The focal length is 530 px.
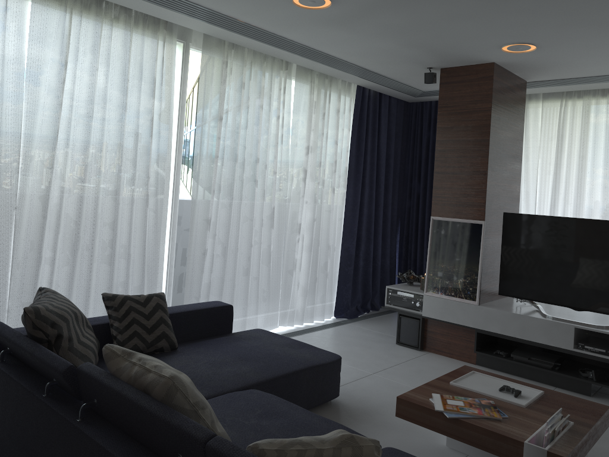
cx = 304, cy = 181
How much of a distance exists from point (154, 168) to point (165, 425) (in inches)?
103

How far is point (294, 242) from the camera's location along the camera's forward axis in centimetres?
513

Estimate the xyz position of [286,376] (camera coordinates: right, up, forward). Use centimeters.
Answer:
(-10, -112, 301)

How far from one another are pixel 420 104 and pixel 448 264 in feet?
8.24

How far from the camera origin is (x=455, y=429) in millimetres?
2457

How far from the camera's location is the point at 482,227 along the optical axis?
4.42 metres

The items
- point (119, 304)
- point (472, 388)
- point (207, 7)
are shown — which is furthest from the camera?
point (207, 7)

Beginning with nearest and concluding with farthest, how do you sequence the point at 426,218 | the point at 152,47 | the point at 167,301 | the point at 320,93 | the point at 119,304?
1. the point at 119,304
2. the point at 152,47
3. the point at 167,301
4. the point at 320,93
5. the point at 426,218

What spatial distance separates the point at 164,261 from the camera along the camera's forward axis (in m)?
4.24

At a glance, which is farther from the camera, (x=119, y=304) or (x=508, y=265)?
(x=508, y=265)

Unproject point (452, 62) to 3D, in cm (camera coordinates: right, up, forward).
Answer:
(128, 103, 454)

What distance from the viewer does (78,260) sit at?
11.8ft

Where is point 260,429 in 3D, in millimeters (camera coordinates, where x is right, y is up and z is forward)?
(-189, -1056, 2235)

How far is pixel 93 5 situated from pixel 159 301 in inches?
81.4

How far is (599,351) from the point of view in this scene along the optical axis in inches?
148

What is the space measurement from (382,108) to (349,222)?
1.41 m

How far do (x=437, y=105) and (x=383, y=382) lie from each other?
12.0 feet

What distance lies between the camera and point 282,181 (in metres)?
5.01

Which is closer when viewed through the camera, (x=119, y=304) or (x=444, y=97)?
(x=119, y=304)

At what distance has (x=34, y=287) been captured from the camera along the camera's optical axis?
336 cm

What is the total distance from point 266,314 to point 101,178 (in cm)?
203

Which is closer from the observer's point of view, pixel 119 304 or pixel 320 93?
pixel 119 304

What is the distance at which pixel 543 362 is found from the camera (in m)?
4.02
